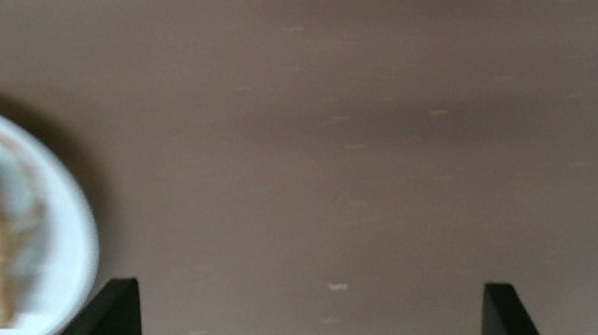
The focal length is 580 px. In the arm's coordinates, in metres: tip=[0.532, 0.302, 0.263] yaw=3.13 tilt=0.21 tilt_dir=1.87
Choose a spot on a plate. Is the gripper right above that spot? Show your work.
Plate: pixel (63, 241)
Spot straight below the gripper: (311, 51)
Offset right in the image ≈ -0.187 m
Offset up in the image ≈ -0.132 m
Image right, in the arm's axes = (cos(yaw), sin(yaw)) = (cos(3.13), sin(3.13)) = (-1.000, 0.012)
Image up, in the arm's axes = (-sin(yaw), cos(yaw)) = (-0.012, -1.000)
Move = offset right * image right + offset up * image up = -0.187 * (-1.000, 0.012) + (-0.132) * (-0.012, -1.000) = (0.189, 0.130) m
Target = tip + move = (0.532, 0.302) + (0.189, 0.130) = (0.721, 0.432) m
Distance to move = sqrt(0.189^2 + 0.130^2) = 0.229 m
Lined up (within 0.02 m)? 0.229 >= 0.02, so no
